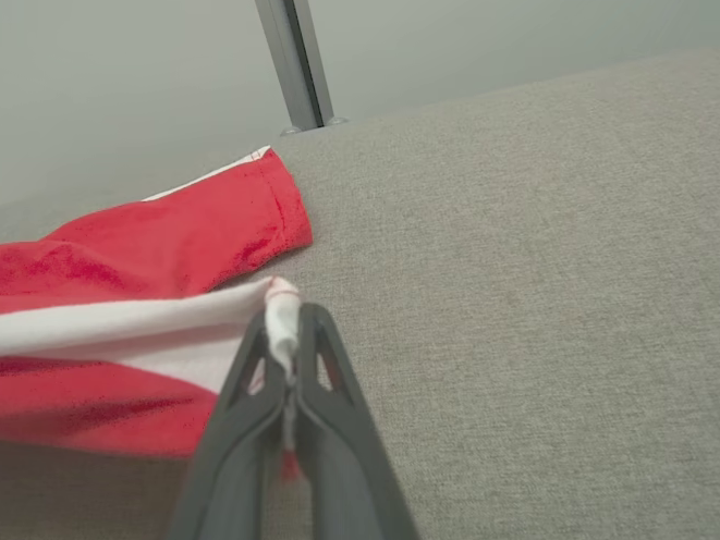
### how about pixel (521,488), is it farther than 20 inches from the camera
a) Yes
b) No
b

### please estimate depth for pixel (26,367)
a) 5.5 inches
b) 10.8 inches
a

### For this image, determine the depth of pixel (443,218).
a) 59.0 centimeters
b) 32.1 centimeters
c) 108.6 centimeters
b

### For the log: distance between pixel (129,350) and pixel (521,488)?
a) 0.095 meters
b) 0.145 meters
b

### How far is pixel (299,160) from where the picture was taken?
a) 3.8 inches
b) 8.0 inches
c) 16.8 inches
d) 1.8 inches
c

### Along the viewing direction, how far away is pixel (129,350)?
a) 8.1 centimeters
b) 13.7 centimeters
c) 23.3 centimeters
b

